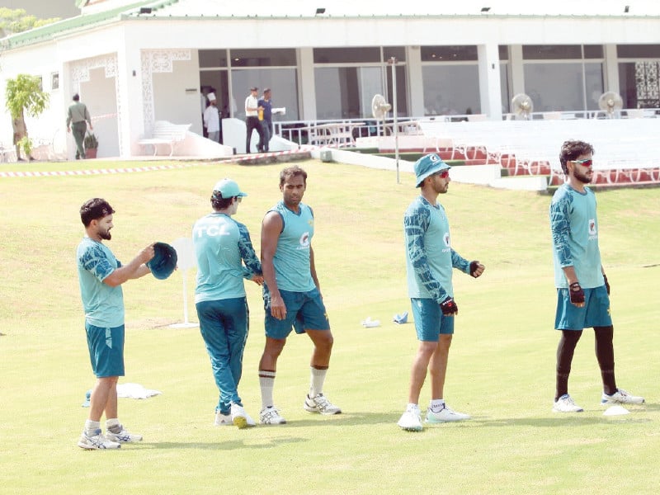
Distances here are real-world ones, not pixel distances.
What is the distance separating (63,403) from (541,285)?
1063 centimetres

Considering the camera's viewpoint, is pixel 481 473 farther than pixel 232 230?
No

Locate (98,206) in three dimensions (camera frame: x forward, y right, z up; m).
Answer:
(8.55, -1.53, 0.27)

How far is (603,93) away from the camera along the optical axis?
46281 mm

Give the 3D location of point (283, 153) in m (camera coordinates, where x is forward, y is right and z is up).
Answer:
(34.28, -1.24, 2.48)

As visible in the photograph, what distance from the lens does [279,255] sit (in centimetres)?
921

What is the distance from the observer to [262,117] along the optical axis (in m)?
35.2

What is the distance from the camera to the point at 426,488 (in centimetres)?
681

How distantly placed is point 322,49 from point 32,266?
830 inches

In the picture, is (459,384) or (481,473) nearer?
(481,473)

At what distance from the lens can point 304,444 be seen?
8.27 metres

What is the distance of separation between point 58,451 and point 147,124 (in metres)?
28.9

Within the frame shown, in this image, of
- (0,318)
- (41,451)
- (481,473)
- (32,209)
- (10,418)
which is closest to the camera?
(481,473)

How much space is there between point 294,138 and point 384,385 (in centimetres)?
3028

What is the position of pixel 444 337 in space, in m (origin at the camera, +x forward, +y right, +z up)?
(8.77, 0.78, -0.61)

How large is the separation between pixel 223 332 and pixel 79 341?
7.88 metres

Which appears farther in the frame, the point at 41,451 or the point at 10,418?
the point at 10,418

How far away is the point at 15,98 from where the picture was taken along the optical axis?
3859 centimetres

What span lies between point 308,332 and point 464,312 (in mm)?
7807

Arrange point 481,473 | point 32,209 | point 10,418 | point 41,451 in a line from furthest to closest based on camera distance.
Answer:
point 32,209 → point 10,418 → point 41,451 → point 481,473

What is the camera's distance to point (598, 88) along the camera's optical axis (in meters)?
46.7

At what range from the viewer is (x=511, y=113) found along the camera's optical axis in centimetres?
4253

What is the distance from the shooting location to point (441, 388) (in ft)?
28.8
